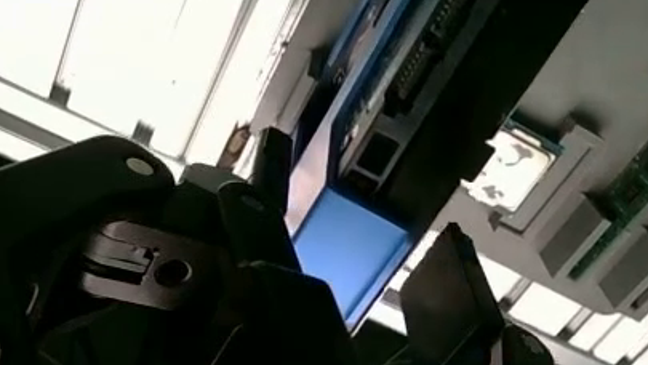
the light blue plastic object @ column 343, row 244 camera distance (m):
0.130
